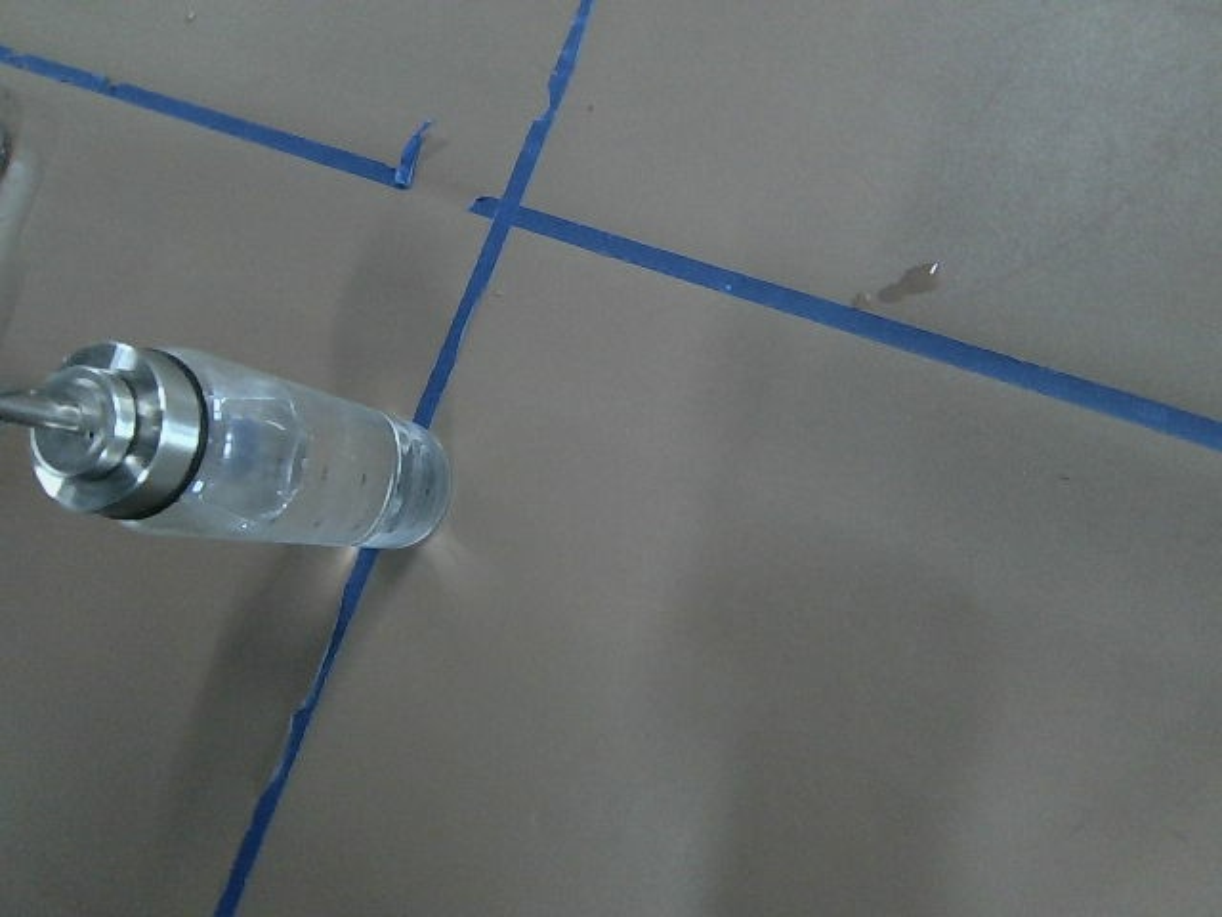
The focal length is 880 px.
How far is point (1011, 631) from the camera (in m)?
0.331
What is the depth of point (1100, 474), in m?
0.328
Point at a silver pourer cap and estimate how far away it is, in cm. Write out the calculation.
Location: (121, 447)
Edge pixels: (116, 342), (116, 516)
Span in the image = 516 − 342 = 174 px
Physical span ≈ 5.1 cm
Depth = focal length × physical span ÷ span in the image = 880 × 5.1 ÷ 174 = 25.8 cm
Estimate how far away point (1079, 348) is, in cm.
33.5
